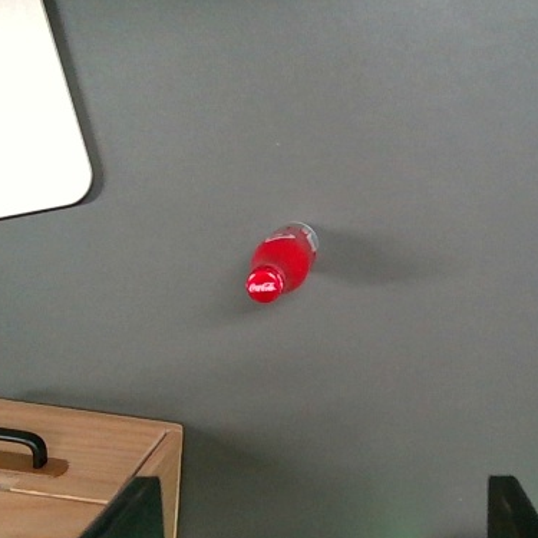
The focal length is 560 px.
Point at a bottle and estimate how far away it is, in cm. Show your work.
Position in the image: (284, 256)
Opposite edges: (255, 250), (305, 275)
Apparent size = sqrt((305 - 255)**2 + (275 - 250)**2) = 56 px
Physical size ~ 5.1 cm
Depth = focal length * physical size / apparent size = 560 * 5.1 / 56 = 51.0 cm
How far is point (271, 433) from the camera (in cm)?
66.3
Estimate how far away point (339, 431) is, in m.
0.661
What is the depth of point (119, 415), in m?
0.654
